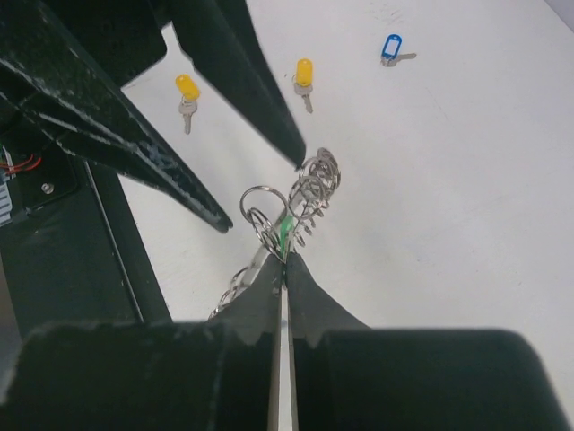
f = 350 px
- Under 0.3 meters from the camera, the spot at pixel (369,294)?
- no
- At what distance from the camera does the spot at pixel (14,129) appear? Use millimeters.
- 425 millimeters
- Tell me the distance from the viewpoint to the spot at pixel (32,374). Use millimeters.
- 31 millimeters
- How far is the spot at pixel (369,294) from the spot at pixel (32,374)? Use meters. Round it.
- 0.42 meters
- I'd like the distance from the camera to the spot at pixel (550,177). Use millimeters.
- 463 millimeters
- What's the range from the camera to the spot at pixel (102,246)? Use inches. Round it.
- 17 inches
